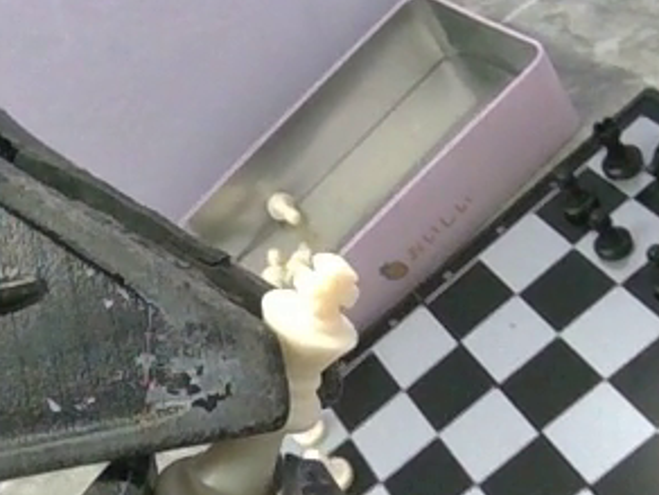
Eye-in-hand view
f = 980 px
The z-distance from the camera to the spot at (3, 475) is 12.1 cm.
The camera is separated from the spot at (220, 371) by 11.8 cm.
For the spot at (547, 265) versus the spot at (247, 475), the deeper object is the spot at (547, 265).
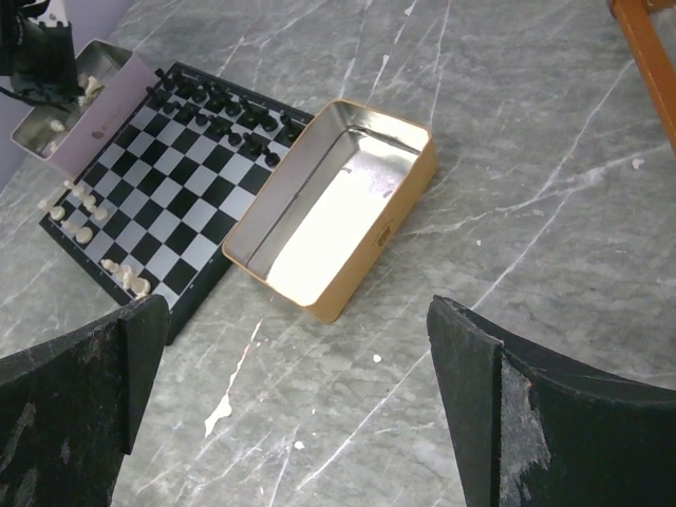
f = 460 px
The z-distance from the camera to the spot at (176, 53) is 64.9 cm.
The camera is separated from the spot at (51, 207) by 55.5 cm.
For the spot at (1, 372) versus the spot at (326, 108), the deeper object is the spot at (326, 108).
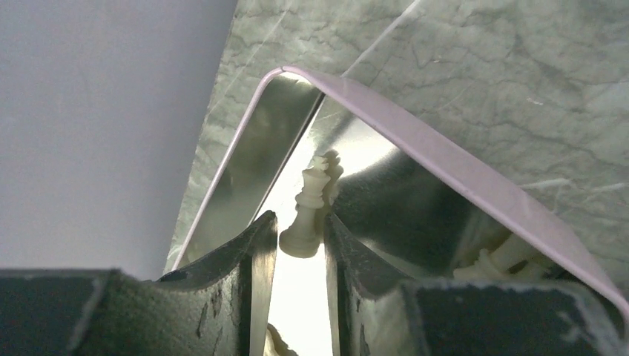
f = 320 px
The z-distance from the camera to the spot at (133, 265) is 23.0 cm.
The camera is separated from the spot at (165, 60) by 16.9 cm.
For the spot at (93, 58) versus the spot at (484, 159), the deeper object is the spot at (93, 58).
